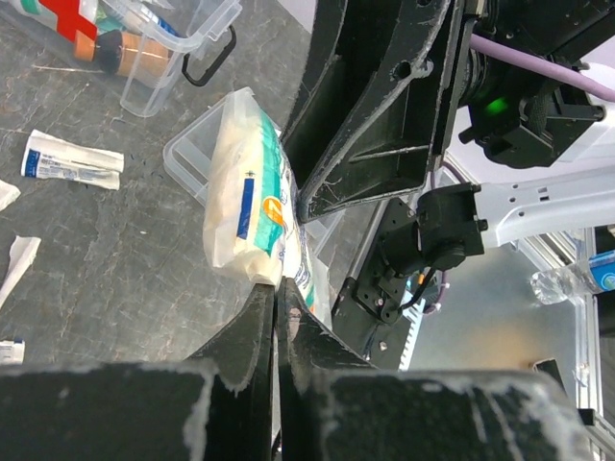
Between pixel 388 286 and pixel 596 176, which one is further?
pixel 388 286

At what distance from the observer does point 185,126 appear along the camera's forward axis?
0.472m

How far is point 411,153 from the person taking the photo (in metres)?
0.223

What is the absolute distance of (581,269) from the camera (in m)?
0.766

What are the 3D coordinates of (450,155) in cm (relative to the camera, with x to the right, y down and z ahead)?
(26.5, -14.1, 79.4)

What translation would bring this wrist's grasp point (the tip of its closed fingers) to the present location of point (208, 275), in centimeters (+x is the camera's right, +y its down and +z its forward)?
(-9.2, 2.7, 27.4)

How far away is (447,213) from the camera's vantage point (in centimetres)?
48.5

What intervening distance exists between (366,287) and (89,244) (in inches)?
12.92

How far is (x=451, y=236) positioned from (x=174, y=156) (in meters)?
0.319

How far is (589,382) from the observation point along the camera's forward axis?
791 millimetres

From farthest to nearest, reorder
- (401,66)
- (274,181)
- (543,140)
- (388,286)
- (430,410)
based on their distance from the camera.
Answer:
1. (388,286)
2. (543,140)
3. (401,66)
4. (274,181)
5. (430,410)

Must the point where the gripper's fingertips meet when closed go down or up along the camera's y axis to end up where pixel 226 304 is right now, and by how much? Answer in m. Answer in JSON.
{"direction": "down", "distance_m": 0.057}

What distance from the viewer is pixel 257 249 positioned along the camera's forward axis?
12.1 cm

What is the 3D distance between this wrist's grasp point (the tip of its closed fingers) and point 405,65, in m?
0.117

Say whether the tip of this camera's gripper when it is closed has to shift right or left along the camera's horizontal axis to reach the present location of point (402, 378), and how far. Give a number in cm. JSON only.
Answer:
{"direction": "right", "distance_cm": 1.9}

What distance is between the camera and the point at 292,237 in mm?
144

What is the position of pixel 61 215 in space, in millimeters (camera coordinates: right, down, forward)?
(-221, -13, 358)

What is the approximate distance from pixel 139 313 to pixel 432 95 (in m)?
0.304

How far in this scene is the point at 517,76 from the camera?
28.2 centimetres

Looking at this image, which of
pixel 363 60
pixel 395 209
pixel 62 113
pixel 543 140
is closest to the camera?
pixel 363 60

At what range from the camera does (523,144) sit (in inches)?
11.81

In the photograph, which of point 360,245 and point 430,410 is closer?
point 430,410

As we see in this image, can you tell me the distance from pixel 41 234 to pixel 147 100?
0.556 feet

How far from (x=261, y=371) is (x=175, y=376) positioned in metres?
0.040

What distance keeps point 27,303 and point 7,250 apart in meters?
0.047

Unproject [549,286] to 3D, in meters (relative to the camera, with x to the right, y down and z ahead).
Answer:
(0.441, 0.103, 0.784)
